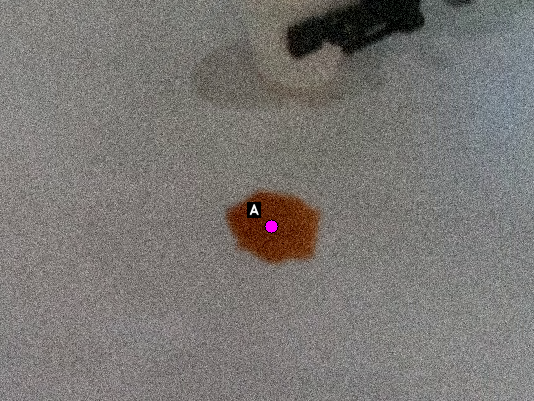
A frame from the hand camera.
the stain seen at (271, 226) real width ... 5 centimetres
